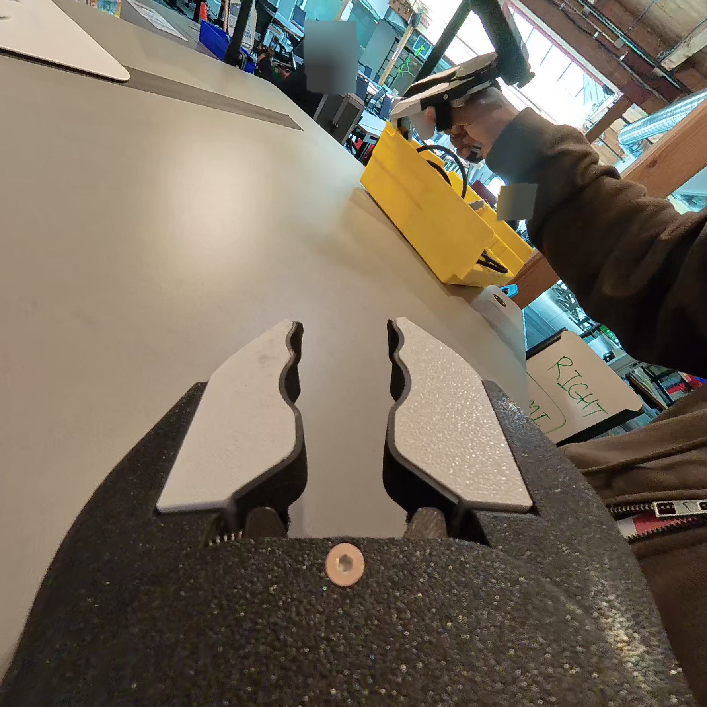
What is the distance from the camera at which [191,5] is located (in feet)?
13.448

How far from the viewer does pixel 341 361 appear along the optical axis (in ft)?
0.825

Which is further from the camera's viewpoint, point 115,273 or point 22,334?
point 115,273

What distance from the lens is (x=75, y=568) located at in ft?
0.172

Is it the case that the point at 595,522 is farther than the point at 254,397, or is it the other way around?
the point at 254,397

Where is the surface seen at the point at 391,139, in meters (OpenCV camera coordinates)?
(0.061, -0.344, 0.508)

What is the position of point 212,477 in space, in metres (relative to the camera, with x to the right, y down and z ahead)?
(-0.029, 0.026, 0.067)

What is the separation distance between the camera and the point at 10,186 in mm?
177

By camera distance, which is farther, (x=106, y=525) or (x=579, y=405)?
(x=579, y=405)

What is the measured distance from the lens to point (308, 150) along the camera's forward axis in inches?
21.31

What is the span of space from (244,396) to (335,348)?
17.1 cm

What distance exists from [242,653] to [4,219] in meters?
0.236

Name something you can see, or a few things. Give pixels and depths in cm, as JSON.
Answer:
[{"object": "tabletop", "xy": [130, 254], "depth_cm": 19.7}]

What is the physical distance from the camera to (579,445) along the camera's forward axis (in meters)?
0.330

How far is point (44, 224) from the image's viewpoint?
0.575ft

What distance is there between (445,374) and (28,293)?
0.632 ft

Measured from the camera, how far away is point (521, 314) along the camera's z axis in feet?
2.205

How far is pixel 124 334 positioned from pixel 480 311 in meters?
0.493
